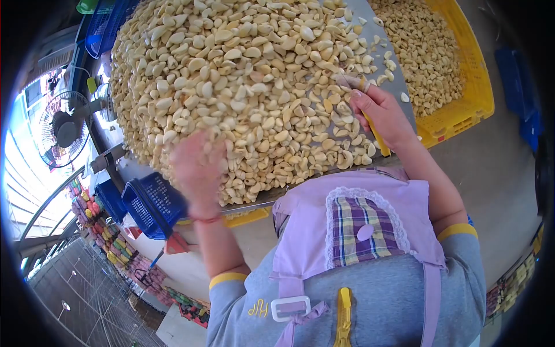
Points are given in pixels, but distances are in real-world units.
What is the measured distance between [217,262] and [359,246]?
0.300m

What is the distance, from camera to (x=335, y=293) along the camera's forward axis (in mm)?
154

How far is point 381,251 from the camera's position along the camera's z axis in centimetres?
13.2

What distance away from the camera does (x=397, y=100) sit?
0.929 ft

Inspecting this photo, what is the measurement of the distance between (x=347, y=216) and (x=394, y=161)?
227 millimetres

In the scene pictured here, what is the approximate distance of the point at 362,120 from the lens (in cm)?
25.4

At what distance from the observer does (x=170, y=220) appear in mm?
507

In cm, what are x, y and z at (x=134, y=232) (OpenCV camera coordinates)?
(-179.7, 71.0, 160.7)

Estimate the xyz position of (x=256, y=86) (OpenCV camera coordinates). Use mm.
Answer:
(-41, -172, 309)

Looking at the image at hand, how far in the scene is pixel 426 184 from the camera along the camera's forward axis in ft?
0.631

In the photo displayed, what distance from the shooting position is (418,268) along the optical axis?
11.9 cm

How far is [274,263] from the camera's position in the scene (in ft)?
0.650

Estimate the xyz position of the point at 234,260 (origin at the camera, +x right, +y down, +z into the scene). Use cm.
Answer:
(-10.0, 19.2, 36.3)

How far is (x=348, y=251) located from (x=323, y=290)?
0.172 feet

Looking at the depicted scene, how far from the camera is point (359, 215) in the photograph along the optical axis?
0.188 metres
